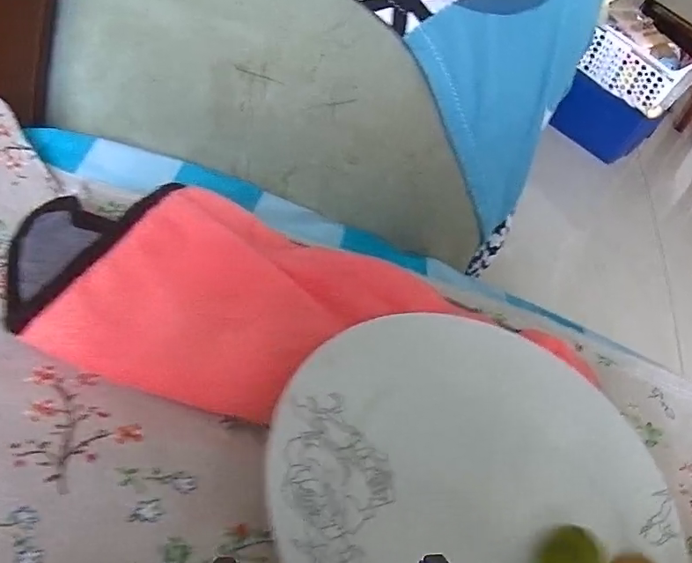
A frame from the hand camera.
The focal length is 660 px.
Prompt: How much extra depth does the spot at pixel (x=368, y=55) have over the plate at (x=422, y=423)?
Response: The spot at pixel (x=368, y=55) sits 0.080 m further back.

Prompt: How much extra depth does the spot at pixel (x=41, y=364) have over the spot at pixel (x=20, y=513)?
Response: The spot at pixel (x=41, y=364) sits 0.054 m further back.

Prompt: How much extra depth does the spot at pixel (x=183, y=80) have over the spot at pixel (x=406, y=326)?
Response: The spot at pixel (x=183, y=80) sits 0.090 m further back.

